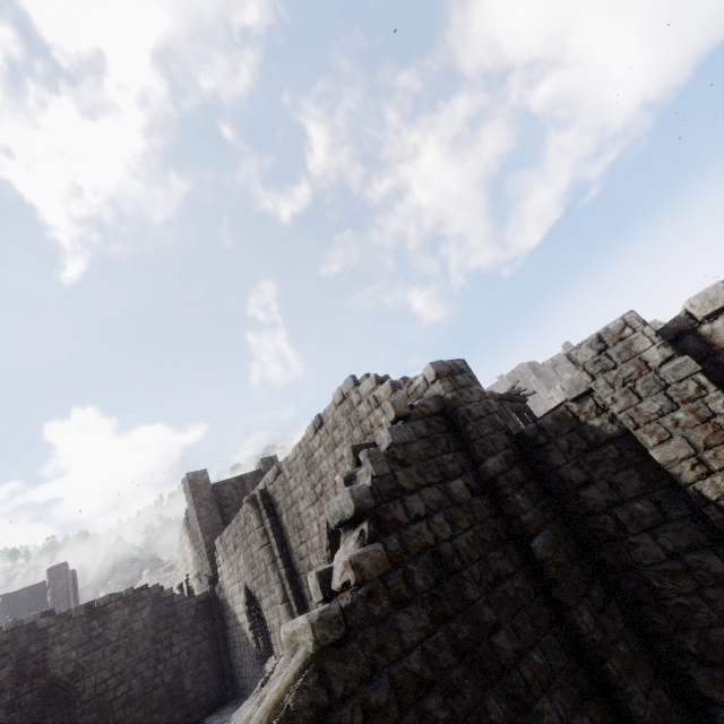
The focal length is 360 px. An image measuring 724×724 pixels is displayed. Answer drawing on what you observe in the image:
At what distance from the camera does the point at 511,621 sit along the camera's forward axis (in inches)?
206

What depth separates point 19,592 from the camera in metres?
36.9

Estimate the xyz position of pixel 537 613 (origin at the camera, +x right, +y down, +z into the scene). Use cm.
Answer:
(268, 384, 552)

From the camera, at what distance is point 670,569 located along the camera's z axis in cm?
586

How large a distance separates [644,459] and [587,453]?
0.83 meters

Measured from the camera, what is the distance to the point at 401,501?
553 centimetres

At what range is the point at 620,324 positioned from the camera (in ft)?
20.5

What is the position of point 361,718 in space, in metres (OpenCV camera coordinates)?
(-0.01, 3.60, 3.65)

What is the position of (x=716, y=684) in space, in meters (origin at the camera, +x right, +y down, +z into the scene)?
(5.31, 4.84, 5.42)

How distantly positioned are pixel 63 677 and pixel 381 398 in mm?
19263

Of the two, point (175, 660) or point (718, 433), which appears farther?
point (175, 660)

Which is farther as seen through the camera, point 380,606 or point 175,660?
point 175,660

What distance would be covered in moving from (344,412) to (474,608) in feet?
19.6

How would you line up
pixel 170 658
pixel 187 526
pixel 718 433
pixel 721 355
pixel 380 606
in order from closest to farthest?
pixel 380 606, pixel 718 433, pixel 721 355, pixel 170 658, pixel 187 526

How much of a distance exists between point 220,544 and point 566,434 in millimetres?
17939

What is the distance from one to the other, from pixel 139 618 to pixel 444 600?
65.4 ft

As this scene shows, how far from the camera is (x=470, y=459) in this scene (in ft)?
22.6

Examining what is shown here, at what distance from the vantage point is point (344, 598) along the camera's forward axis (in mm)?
4418

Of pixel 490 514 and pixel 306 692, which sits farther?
pixel 490 514

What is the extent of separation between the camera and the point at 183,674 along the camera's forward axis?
17375 mm

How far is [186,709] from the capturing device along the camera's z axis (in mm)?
16719

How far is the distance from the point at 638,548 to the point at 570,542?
1.02 m

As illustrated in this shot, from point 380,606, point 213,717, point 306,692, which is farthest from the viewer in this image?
point 213,717
